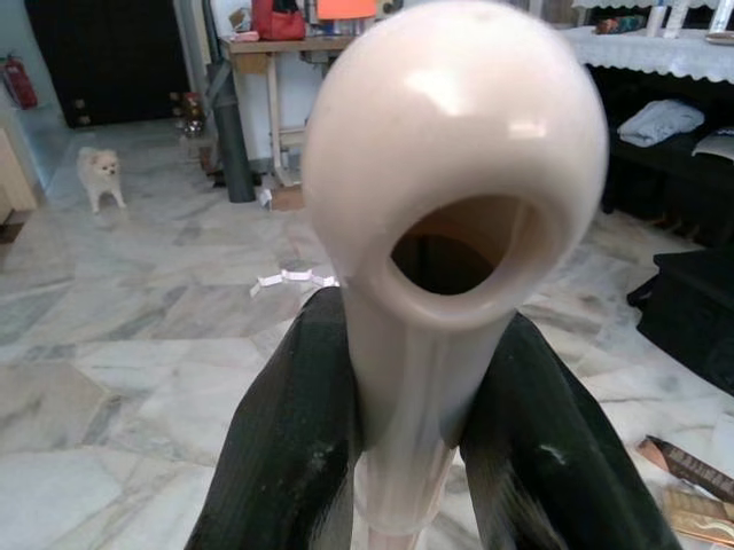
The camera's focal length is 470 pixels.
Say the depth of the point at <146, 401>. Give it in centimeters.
About 111.7 centimetres
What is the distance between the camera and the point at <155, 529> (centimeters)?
About 86.7 centimetres
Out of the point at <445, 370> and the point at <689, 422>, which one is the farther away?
The point at <689, 422>
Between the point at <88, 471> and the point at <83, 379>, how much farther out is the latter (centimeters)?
About 21.0 centimetres
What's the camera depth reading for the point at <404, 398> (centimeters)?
About 6.6 centimetres
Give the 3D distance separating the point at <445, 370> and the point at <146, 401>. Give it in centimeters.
About 122.9 centimetres
